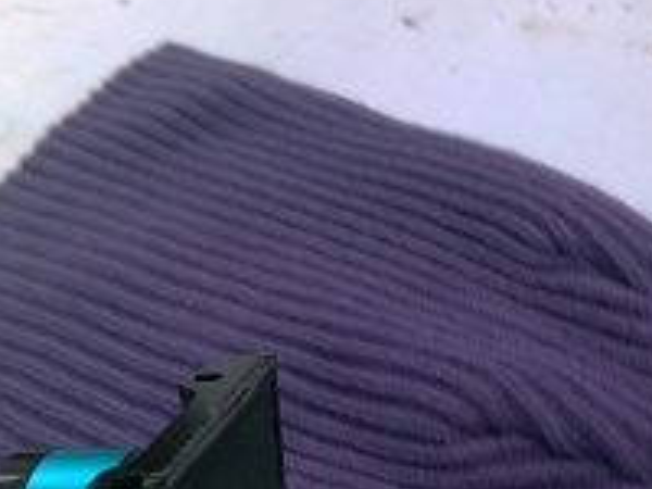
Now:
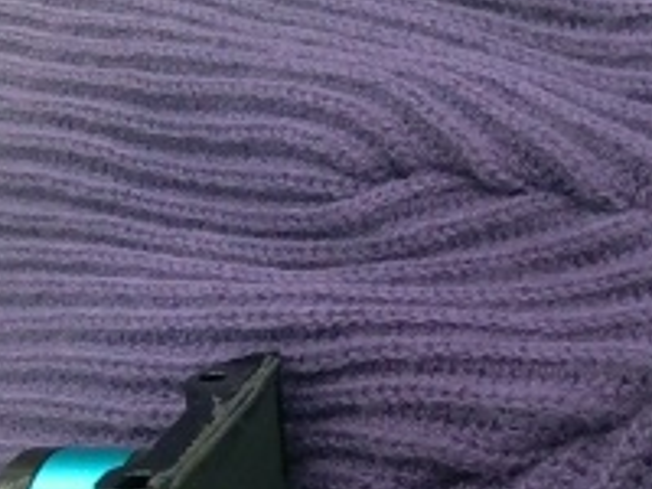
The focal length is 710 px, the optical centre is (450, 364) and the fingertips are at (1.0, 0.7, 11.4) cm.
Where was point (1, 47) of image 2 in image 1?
[224, 297]
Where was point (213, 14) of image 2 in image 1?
[375, 297]
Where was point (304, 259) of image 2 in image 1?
[417, 483]
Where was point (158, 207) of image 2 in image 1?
[315, 427]
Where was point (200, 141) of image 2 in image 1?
[356, 388]
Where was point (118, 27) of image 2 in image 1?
[308, 297]
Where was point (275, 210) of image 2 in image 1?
[401, 444]
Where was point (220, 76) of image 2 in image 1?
[376, 345]
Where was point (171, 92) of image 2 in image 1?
[340, 351]
